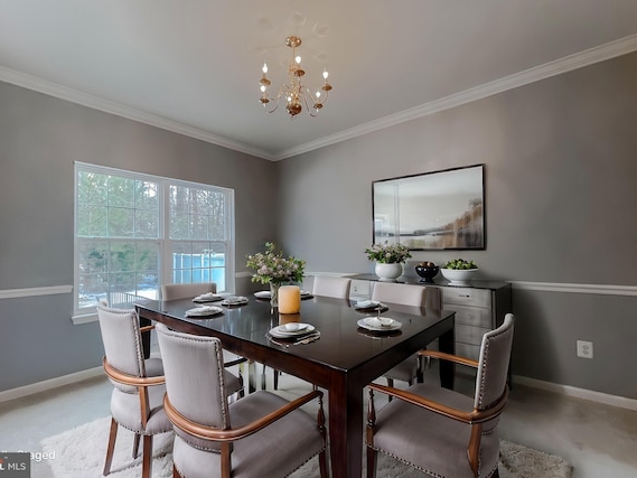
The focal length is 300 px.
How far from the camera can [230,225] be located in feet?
14.3

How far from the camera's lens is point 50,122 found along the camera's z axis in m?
2.78

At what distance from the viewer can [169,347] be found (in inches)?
44.8

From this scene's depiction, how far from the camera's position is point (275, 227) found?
492 cm

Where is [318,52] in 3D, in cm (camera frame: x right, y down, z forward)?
(0, -146, 237)

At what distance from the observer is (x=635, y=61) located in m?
2.39

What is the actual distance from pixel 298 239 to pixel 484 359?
11.8ft

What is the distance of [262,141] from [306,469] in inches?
151

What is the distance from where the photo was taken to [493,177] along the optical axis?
117 inches

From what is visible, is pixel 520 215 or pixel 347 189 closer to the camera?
pixel 520 215

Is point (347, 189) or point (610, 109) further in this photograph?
point (347, 189)

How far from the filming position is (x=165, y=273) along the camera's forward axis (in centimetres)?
362

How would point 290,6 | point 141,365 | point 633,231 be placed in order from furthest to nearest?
point 633,231 → point 290,6 → point 141,365

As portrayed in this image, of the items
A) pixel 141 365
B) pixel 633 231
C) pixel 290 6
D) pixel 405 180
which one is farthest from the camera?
pixel 405 180

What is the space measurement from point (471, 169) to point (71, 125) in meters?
3.96

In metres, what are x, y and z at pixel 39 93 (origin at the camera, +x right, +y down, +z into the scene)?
(-2.55, -1.33, 2.71)

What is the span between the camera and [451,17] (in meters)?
2.05

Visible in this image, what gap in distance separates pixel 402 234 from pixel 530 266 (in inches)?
48.9

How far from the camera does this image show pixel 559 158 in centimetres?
265

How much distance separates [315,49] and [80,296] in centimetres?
315

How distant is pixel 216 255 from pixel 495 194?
343 centimetres

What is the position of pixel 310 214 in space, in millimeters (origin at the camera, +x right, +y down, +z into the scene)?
(-120, -364, 4475)

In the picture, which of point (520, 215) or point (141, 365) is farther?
point (520, 215)
